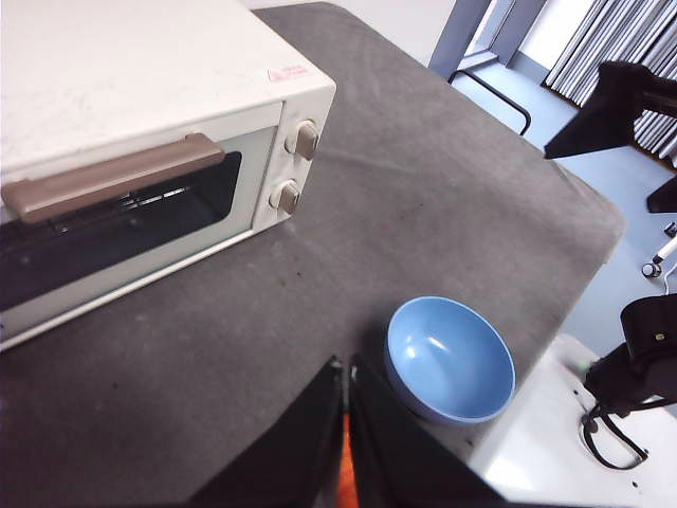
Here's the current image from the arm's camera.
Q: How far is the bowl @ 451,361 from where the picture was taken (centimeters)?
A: 52.3 cm.
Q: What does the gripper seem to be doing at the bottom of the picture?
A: handling an orange-red object
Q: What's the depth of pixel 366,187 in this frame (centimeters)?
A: 69.9 cm.
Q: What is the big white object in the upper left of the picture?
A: a toaster oven
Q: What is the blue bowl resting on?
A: the dark grey table
